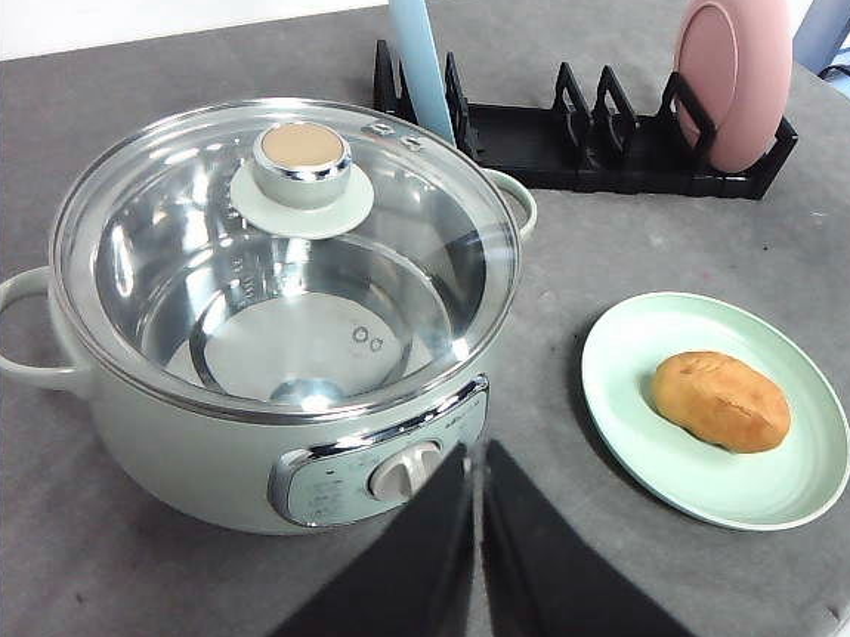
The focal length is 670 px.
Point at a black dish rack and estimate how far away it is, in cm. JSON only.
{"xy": [566, 145], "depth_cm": 69.8}
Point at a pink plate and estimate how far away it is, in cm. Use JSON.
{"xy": [735, 45], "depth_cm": 59.7}
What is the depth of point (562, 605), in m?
0.078
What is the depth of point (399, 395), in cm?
31.8
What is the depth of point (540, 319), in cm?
55.0
